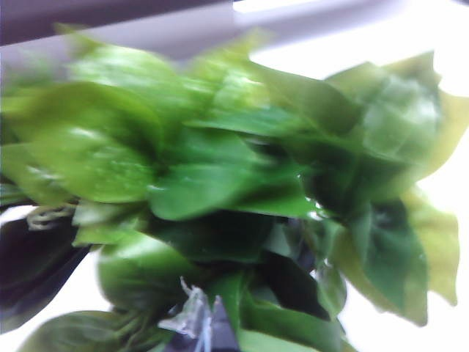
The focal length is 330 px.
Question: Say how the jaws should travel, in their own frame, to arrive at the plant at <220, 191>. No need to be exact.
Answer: The end effector reaches the plant at <220, 191> with its fingertips after moving 0.00 metres right, 0.02 metres up and 0.04 metres forward.

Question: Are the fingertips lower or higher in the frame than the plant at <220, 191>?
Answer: The fingertips are lower in the frame.

